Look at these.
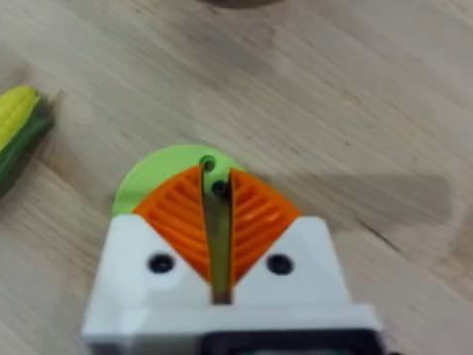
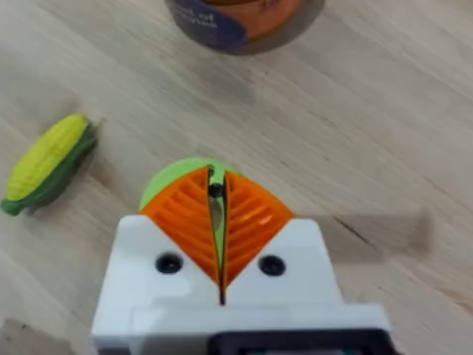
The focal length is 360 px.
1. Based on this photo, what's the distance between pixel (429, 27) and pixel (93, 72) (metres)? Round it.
0.29
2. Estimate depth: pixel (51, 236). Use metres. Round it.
0.28
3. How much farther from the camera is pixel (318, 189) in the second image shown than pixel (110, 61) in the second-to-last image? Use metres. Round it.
0.05
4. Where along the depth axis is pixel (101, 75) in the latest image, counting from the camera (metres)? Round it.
0.30
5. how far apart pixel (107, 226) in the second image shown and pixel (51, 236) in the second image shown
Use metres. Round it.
0.05
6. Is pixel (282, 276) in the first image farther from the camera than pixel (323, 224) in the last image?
no
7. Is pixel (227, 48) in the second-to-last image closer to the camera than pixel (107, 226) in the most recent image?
yes
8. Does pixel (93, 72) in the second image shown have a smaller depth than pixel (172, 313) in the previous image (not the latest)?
no
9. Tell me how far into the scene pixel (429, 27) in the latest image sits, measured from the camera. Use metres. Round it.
0.31
